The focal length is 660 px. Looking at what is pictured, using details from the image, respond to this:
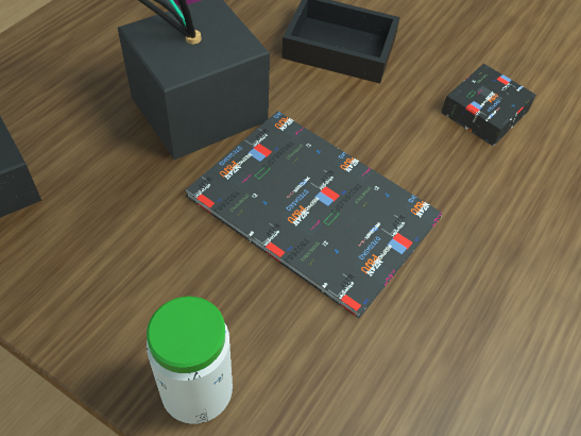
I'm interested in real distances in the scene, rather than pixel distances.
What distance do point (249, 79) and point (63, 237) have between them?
0.805 ft

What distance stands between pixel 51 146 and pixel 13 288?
0.175m

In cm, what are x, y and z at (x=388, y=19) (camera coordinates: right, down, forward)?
(12.5, -25.3, 83.1)

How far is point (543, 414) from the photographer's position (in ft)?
1.881

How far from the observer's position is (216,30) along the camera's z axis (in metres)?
0.689

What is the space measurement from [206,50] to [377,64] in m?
0.222

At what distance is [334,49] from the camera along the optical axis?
789mm

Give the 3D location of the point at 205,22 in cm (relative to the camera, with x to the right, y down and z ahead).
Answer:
(-8.9, -20.6, 69.5)

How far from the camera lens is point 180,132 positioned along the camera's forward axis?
2.264ft

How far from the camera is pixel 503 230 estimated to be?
68.7 centimetres

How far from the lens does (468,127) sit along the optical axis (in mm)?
763

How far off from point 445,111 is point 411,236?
0.636 feet

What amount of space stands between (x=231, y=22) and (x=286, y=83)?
124 millimetres

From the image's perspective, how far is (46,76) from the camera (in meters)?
0.785

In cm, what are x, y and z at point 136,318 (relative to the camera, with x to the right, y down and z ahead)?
(-14.1, 9.2, 61.0)

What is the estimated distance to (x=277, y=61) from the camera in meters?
0.821

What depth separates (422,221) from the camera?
675mm
